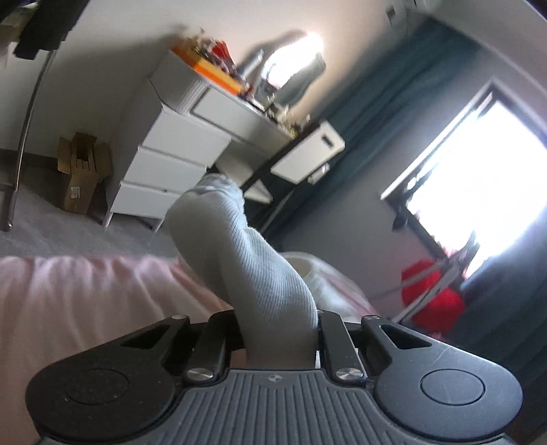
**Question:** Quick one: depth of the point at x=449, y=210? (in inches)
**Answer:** Somewhere near 57.6 in.

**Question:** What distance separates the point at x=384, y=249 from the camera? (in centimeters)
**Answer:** It's about 158.3 cm away.

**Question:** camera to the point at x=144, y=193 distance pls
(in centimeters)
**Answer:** 100.7 cm from the camera.

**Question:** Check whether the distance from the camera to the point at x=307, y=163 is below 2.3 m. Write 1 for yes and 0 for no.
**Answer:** 1

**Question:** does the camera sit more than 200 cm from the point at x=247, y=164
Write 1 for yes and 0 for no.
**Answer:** 0

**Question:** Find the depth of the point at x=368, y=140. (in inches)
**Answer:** Close to 63.9 in.

